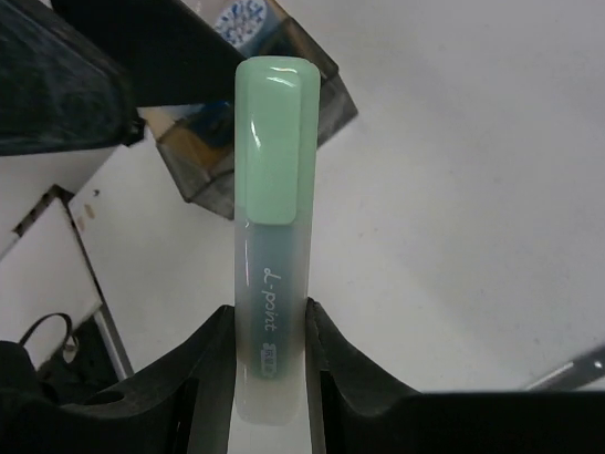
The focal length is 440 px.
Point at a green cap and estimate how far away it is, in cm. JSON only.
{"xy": [277, 88], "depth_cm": 11.5}
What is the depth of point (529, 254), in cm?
27.8
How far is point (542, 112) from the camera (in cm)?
30.0
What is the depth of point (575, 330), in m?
0.25
